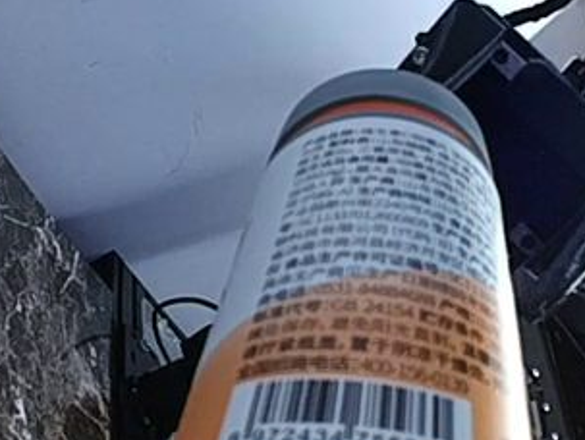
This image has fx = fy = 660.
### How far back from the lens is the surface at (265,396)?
about 7.6 centimeters

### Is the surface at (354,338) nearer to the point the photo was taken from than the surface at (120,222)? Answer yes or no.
yes

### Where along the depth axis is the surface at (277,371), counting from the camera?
about 7.8 centimeters

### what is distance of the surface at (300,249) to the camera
about 9.8 centimeters

